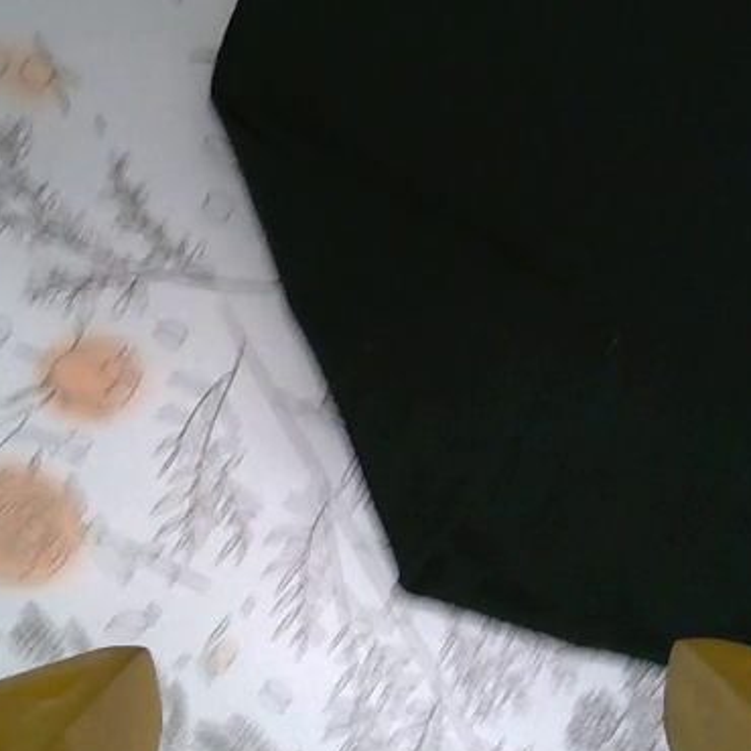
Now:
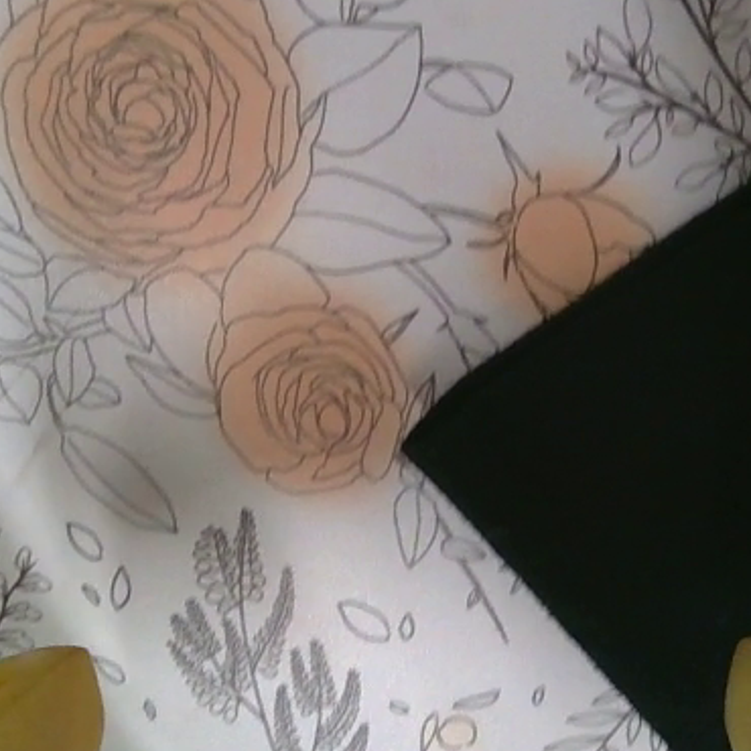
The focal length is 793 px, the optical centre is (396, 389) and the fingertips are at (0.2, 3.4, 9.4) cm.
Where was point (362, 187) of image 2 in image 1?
out of view
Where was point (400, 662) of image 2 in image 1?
[165, 633]
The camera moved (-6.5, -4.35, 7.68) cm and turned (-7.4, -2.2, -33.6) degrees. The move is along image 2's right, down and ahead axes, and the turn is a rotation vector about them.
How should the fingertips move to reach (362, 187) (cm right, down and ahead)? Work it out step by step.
In image 1: out of view, so can't triangulate
Estimated depth ≈ 9.9 cm
Right of the camera = (x - centre x) · depth / focal length = (362 - 396) · 9.9 / 793 = -0.4 cm
Down from the camera = (y - centre y) · depth / focal length = (187 - 389) · 9.9 / 793 = -2.5 cm
Offset = (right, down, depth) - fingertips = (-0.4, -2.5, 9.9) - (0.2, 3.4, 9.4) = (-0.6, -5.9, 0.5) cm
Between the fingers? no
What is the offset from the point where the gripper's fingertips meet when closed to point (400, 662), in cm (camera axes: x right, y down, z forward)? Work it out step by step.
In image 1: (165, 633)
Lens distortion: small
Without the rotation = (165, 633) rotated by (7.4, 2.2, 33.6) degrees = (136, 375)
Shift in y = 375 - 662 = -287 px
Pixels from centre = 375 - 389 = -14 px
Depth = (focal length · move down - pixels from centre · move ahead) / shift = (793 · (-4.35) - (-14) · 7.68) / (-287) = (-3449.55 - (-107.52)) / (-287) = -3342.03 / (-287) = 11.6 cm
Right of the camera = (x - centre x) · depth / focal length = (400 - 396) · 11.6 / 793 = 0.1 cm
Down from the camera = (y - centre y) · depth / focal length = (662 - 389) · 11.6 / 793 = 4.0 cm
Offset = (right, down, depth) - fingertips = (0.1, 4.0, 11.6) - (0.2, 3.4, 9.4) = (-0.1, 0.6, 2.2) cm
Between the fingers? no
